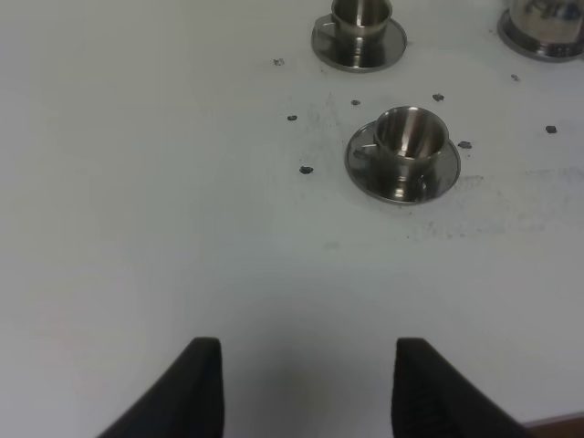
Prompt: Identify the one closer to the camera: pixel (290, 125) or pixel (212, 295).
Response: That's pixel (212, 295).

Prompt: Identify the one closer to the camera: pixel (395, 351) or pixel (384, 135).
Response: That's pixel (395, 351).

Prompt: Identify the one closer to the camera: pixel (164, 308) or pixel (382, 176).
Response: That's pixel (164, 308).

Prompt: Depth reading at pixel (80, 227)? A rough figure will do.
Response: 0.41 m or so.

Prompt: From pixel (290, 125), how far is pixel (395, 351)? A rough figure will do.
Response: Just about 0.22 m.

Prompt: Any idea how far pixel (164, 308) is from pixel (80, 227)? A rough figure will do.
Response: approx 0.10 m

